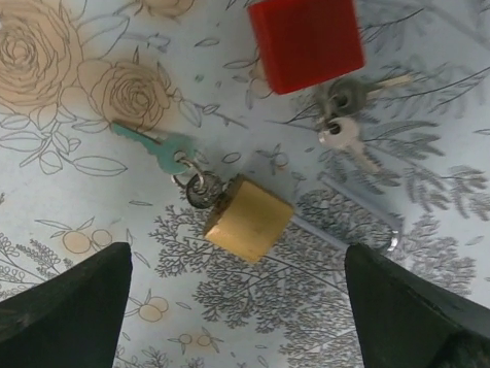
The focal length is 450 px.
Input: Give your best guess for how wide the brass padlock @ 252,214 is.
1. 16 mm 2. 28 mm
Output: 2. 28 mm
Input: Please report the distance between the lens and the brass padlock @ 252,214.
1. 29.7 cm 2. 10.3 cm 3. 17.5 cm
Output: 3. 17.5 cm
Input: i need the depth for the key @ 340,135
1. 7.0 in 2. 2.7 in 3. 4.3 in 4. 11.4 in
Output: 1. 7.0 in
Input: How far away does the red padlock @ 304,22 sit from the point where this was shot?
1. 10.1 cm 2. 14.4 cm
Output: 2. 14.4 cm
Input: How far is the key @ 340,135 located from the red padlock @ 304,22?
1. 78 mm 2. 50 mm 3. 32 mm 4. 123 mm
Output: 2. 50 mm
